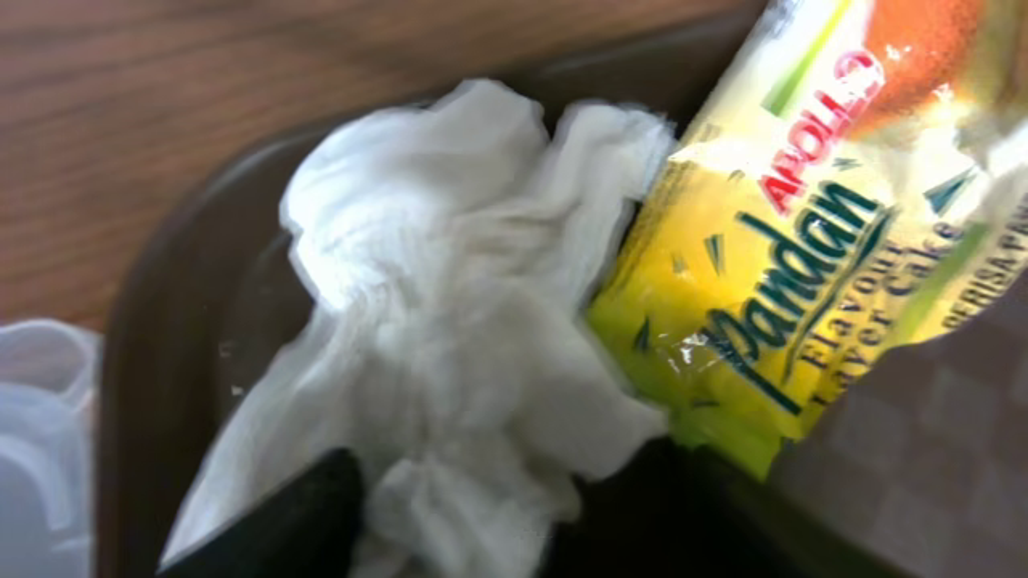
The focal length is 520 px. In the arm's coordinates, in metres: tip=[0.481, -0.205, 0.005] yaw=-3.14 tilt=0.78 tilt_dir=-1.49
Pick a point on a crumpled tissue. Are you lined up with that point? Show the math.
Crumpled tissue: at (468, 321)
Where the gripper would land if lowered straight down: (513, 474)
Error right in the picture ≈ -0.006 m
Error up in the picture ≈ 0.024 m
Picture right, in the arm's axes = (cos(yaw), sin(yaw)) = (cos(-3.14), sin(-3.14)) = (-1.000, -0.002)
Picture up, in the arm's axes = (-sin(yaw), cos(yaw)) = (0.002, -1.000)
Move = error right × picture right + error up × picture up = -0.006 × (-1.000, -0.002) + 0.024 × (0.002, -1.000) = (0.006, -0.024) m
Goal = tip + move = (0.481, -0.205) + (0.006, -0.024) = (0.487, -0.229) m
Distance to move = √(0.006² + (-0.024)²) = 0.025 m
Lined up (within 0.02 m)? 0.025 ≥ 0.02, so no
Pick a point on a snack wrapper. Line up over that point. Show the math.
Snack wrapper: at (803, 241)
Where the gripper would land if lowered straight down: (513, 474)
Error right in the picture ≈ 0.053 m
Error up in the picture ≈ 0.040 m
Picture right, in the arm's axes = (cos(yaw), sin(yaw)) = (cos(-3.14), sin(-3.14)) = (-1.000, -0.002)
Picture up, in the arm's axes = (-sin(yaw), cos(yaw)) = (0.002, -1.000)
Move = error right × picture right + error up × picture up = 0.053 × (-1.000, -0.002) + 0.040 × (0.002, -1.000) = (-0.053, -0.040) m
Goal = tip + move = (0.481, -0.205) + (-0.053, -0.040) = (0.428, -0.245) m
Distance to move = √((-0.053)² + (-0.040)²) = 0.066 m
Lined up before the move (within 0.02 m)? 0.066 ≥ 0.02, so no
